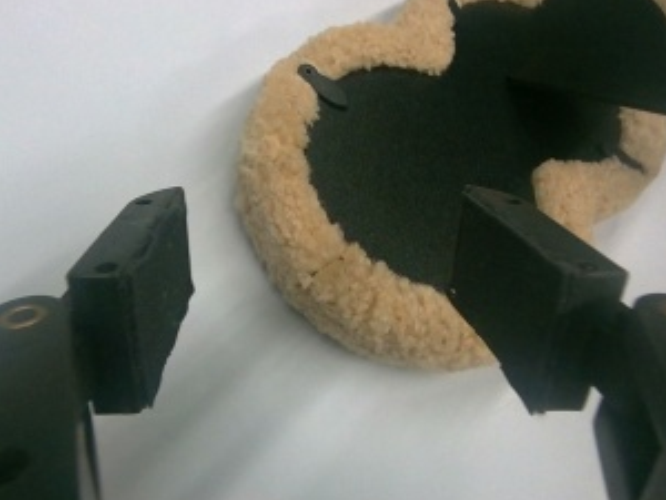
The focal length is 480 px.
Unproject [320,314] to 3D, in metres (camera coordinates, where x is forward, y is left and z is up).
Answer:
(0.149, 0.004, -0.020)

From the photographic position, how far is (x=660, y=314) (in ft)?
0.242

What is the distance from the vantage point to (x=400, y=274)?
15.2cm

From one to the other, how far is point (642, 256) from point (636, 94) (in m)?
0.090

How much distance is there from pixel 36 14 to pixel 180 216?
13.3 centimetres

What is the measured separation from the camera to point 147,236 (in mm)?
83

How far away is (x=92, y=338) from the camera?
73mm

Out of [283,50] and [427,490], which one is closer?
[427,490]

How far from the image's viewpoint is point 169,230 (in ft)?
0.300

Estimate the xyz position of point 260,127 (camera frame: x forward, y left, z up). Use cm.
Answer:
(15.4, 2.3, 4.0)

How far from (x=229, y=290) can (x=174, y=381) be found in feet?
0.109

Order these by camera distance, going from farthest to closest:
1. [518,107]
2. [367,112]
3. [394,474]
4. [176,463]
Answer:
[518,107]
[367,112]
[394,474]
[176,463]

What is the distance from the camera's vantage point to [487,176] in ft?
0.605

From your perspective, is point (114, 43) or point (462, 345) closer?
point (462, 345)

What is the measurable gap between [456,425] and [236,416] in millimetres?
75

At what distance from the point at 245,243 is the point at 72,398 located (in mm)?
110

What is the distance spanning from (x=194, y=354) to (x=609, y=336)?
0.354 ft

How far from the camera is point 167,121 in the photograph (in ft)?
0.563

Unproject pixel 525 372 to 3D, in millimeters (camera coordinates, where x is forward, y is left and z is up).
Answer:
(86, -33, -21)

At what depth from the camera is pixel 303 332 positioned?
0.522 feet

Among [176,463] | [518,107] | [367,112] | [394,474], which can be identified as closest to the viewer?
[176,463]

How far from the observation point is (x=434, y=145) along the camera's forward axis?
180 millimetres
